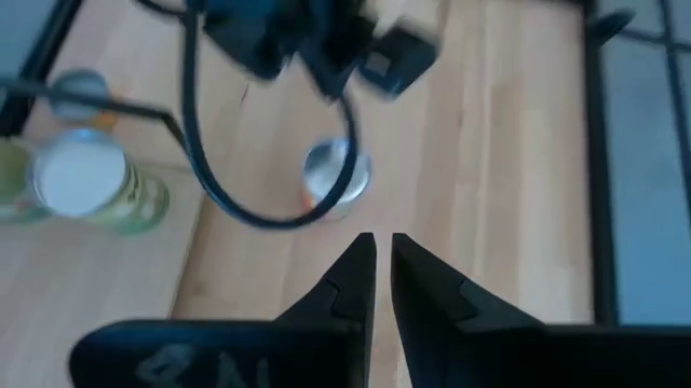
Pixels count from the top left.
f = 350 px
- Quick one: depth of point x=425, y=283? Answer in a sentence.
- The range from the camera to point x=425, y=283 is 3 inches.
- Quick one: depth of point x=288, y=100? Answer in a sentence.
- The range from the camera to point x=288, y=100 is 18 inches.
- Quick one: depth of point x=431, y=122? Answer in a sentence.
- The range from the camera to point x=431, y=122 is 19 inches.
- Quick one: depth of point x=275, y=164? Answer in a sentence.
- The range from the camera to point x=275, y=164 is 17 inches.
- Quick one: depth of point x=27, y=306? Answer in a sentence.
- The range from the camera to point x=27, y=306 is 12 inches.
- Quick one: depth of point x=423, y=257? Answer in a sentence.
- The range from the camera to point x=423, y=257 is 3 inches.
